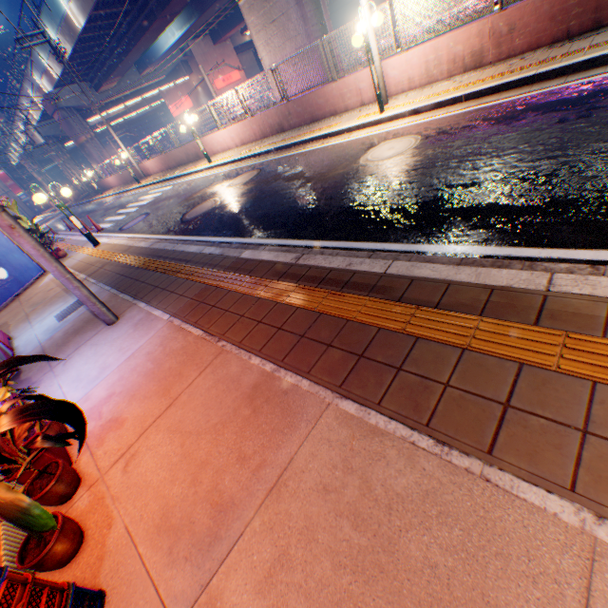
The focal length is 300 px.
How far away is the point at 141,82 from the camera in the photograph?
3444 cm

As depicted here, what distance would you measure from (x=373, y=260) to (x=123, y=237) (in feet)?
36.3

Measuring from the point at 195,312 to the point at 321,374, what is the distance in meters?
2.45

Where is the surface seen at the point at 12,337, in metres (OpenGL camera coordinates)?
(-6.48, -0.75, -6.76)

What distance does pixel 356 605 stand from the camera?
1.44 metres

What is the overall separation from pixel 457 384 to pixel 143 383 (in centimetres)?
322

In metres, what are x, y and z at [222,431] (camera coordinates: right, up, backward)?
(-0.67, -1.06, -2.51)

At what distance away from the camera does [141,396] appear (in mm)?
3307

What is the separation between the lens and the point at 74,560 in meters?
2.17

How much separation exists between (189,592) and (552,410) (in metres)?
2.31

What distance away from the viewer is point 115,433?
3.02 metres

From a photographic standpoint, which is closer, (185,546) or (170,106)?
(185,546)

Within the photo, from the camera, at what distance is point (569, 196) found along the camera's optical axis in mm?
3314

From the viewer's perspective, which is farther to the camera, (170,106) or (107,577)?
(170,106)

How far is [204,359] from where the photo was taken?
132 inches

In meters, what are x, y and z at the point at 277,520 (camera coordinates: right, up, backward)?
(-0.16, -1.31, -1.85)

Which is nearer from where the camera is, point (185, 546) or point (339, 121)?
point (185, 546)

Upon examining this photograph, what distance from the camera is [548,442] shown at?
1.61 m

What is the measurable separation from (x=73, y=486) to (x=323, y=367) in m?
2.37

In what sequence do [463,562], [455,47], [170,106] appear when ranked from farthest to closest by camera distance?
[170,106]
[455,47]
[463,562]

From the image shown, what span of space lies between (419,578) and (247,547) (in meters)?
0.97

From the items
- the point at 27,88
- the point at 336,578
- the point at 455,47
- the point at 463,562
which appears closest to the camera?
the point at 463,562

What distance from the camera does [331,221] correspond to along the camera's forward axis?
5.23 m
